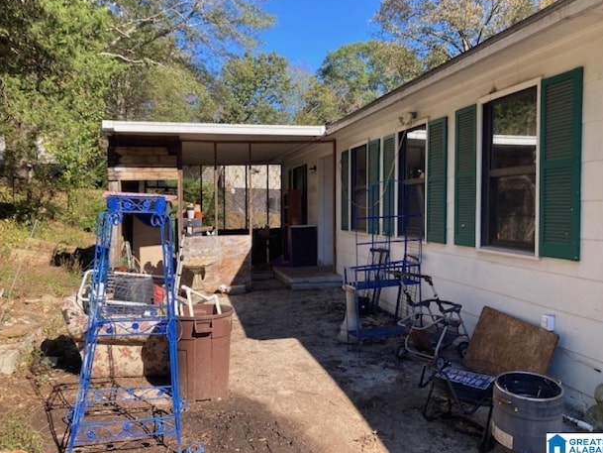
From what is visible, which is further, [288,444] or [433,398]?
[433,398]

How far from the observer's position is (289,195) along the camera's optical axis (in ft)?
37.9

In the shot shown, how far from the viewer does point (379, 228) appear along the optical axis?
658 cm

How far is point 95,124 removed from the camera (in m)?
7.52

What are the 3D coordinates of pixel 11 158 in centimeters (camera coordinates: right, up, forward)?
(-617, 145, 976)

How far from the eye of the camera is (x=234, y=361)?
4.49 m

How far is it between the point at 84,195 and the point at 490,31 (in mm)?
13620

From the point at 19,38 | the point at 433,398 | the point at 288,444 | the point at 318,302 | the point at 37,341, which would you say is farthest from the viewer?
the point at 318,302

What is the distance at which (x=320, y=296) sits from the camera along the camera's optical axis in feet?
24.6

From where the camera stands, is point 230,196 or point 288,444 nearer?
point 288,444

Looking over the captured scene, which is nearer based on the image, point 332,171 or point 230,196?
point 332,171

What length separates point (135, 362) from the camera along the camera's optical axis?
3888mm

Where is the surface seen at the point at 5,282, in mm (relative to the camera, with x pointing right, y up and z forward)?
(-3823, -716, 5939)

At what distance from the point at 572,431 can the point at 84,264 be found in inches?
300

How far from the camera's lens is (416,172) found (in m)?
5.69

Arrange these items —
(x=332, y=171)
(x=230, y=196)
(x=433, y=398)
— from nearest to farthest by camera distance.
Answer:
(x=433, y=398) → (x=332, y=171) → (x=230, y=196)

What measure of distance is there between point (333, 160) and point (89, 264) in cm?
481

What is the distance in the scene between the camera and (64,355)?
4.29m

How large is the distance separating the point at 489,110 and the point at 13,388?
4.67 metres

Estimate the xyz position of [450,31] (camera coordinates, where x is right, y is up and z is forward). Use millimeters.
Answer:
(5161, 6779, 15931)

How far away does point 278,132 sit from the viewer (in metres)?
7.51

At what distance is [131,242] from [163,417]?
5.98m

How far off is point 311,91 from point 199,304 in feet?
75.5
